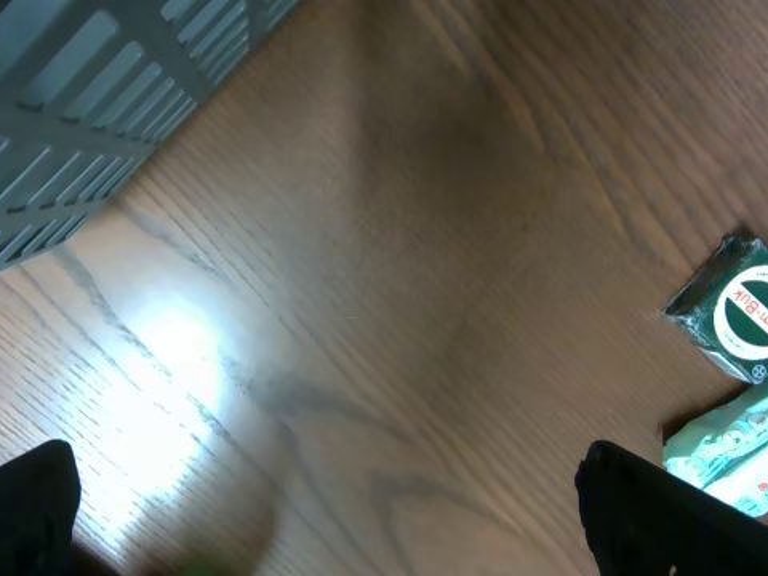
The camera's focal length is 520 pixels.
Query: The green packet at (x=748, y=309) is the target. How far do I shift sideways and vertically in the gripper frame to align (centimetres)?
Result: The gripper should go 24.6cm to the right and 6.9cm down.
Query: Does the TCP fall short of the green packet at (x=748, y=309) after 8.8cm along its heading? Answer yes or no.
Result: yes
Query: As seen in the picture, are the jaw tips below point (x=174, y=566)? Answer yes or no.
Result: No.
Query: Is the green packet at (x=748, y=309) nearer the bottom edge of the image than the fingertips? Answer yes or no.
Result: No.
